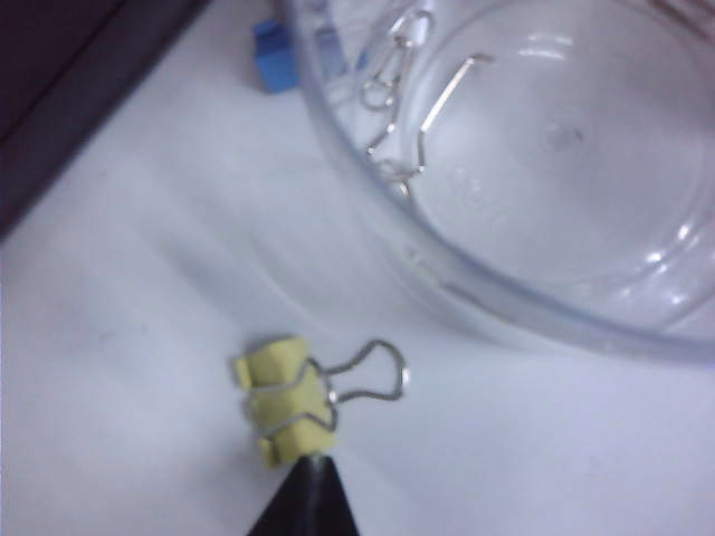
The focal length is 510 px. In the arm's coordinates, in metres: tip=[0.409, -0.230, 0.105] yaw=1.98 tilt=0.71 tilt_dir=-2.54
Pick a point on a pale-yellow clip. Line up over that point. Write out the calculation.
Pale-yellow clip: pixel (288, 398)
Going straight down, the gripper lands at: (343, 452)
Gap right in the image ≈ -0.012 m
Gap up in the image ≈ 0.013 m
Image right, in the arm's axes = (cos(yaw), sin(yaw)) = (cos(1.98), sin(1.98)) = (-0.398, 0.917)
Image up, in the arm's axes = (-sin(yaw), cos(yaw)) = (-0.917, -0.398)
Move = gap right · image right + gap up · image up = -0.012 · (-0.398, 0.917) + 0.013 · (-0.917, -0.398) = (-0.007, -0.016) m
Goal = tip + move = (0.409, -0.230) + (-0.007, -0.016) = (0.402, -0.246) m
Length of the move = √((-0.007)² + (-0.016)²) = 0.017 m
Already lined up (within 0.02 m)? 0.017 < 0.02, so yes
